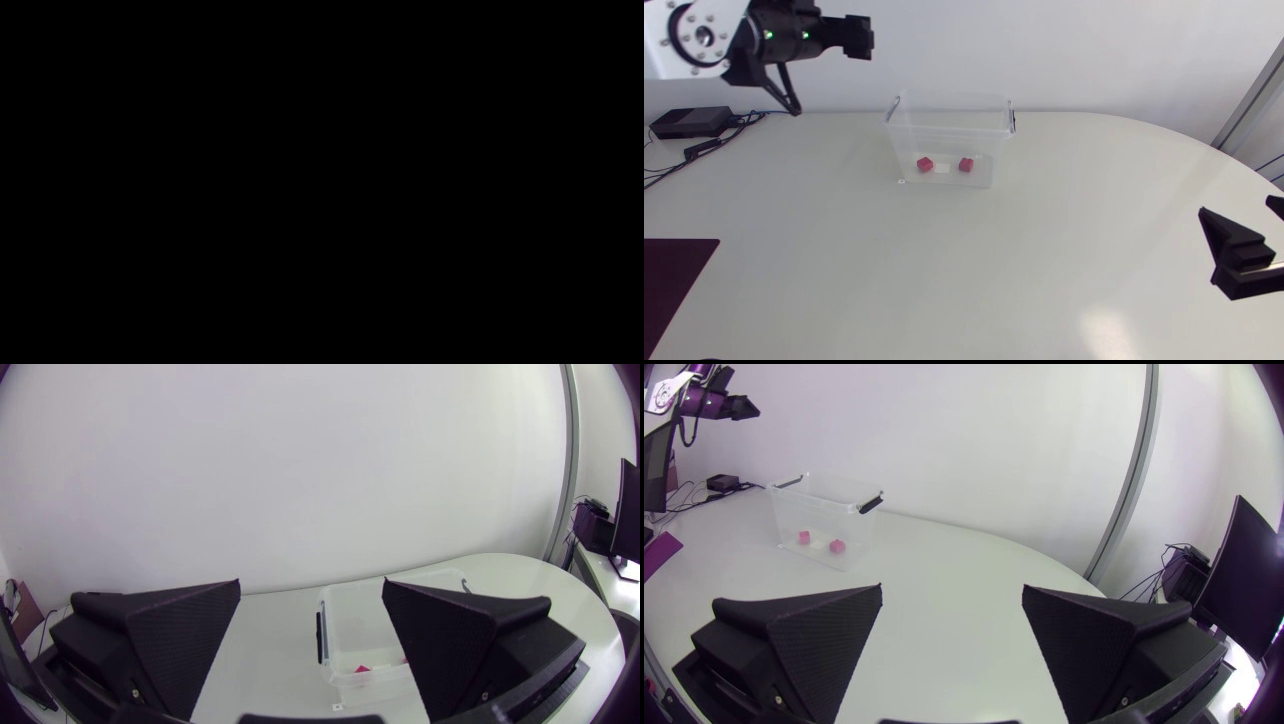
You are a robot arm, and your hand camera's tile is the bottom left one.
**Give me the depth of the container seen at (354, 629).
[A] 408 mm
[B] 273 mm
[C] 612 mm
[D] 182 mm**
[A]

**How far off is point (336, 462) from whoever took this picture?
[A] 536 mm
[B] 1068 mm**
[A]

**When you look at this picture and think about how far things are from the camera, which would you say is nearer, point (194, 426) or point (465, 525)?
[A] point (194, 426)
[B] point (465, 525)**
[A]

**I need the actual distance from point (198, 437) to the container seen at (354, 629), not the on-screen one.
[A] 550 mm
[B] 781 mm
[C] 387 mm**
[A]

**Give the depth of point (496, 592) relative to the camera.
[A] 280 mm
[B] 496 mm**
[B]

